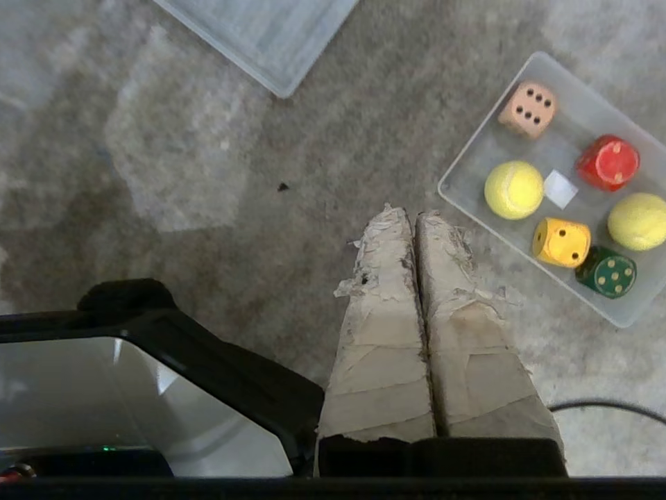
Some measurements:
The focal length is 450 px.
The width across the dark green die seen at (x=608, y=269) works out to 2.2 inches.
From the red die seen at (x=608, y=164) to the dark green die seen at (x=608, y=269) it is 4.6 inches.
For the red die seen at (x=608, y=164), the width is 2.2 inches.
The tennis ball seen at (x=515, y=182) has a width of 2.5 inches.
The true width of the beige die seen at (x=530, y=108) is 2.0 inches.
The depth at the yellow die seen at (x=561, y=242) is 19.5 inches.
